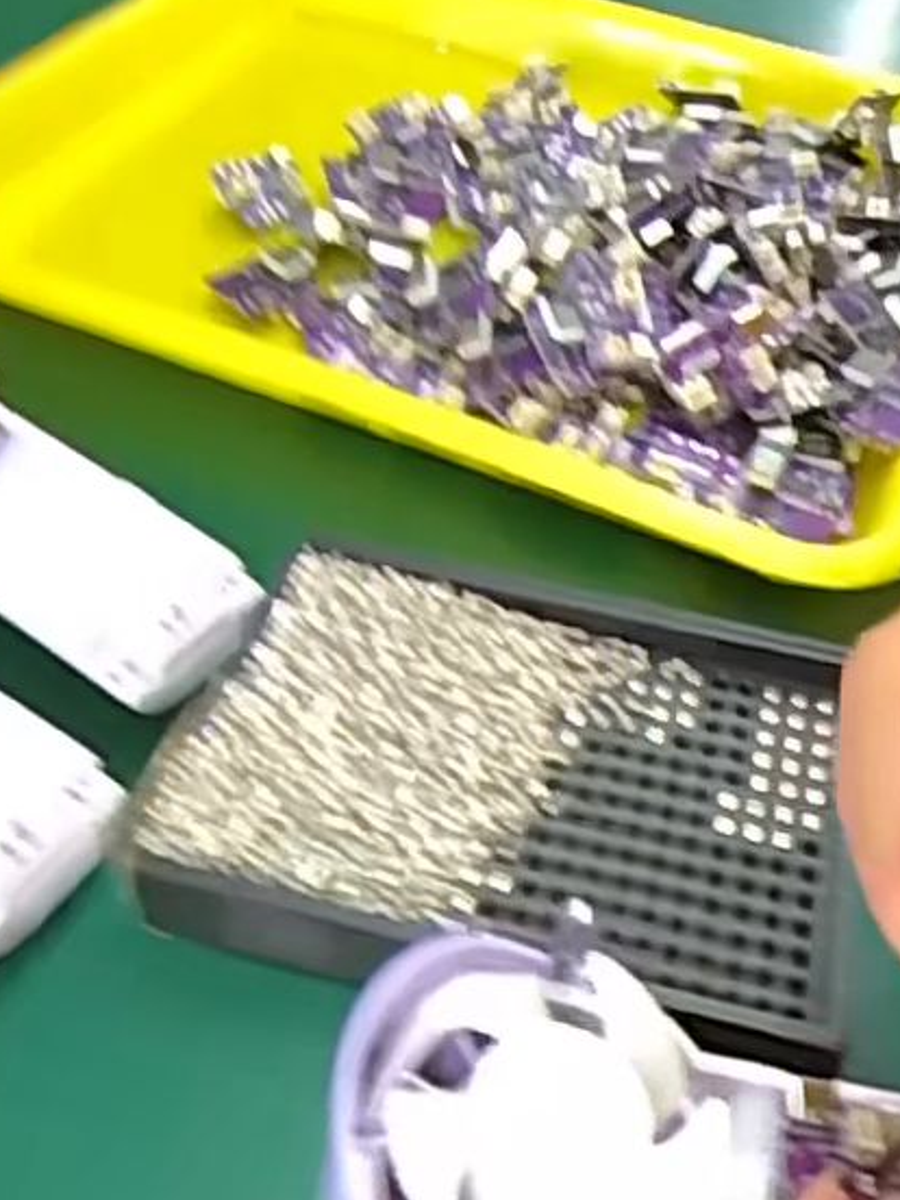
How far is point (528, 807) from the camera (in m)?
0.27
